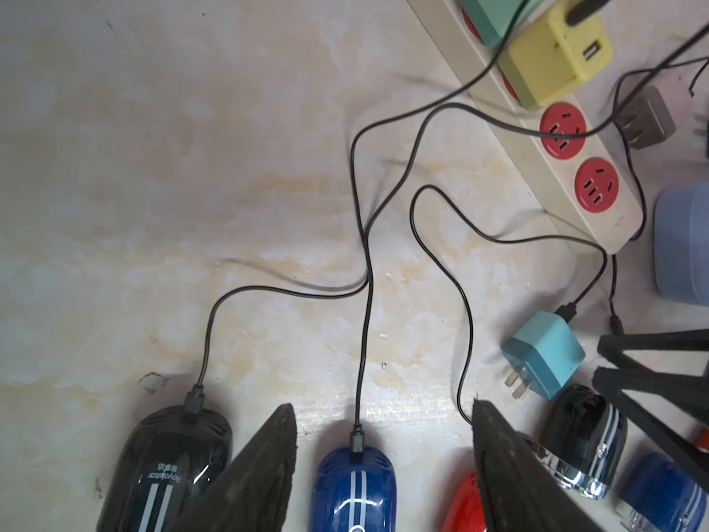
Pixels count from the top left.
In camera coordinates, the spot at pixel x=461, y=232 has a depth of 8.5 inches.
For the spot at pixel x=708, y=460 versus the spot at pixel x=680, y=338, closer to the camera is the spot at pixel x=708, y=460.
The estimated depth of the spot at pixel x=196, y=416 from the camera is 7.1 inches.
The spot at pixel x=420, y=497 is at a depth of 8.7 inches.
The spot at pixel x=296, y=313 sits 8.0 inches from the camera.
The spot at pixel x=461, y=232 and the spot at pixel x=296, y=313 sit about 5.1 inches from each other.
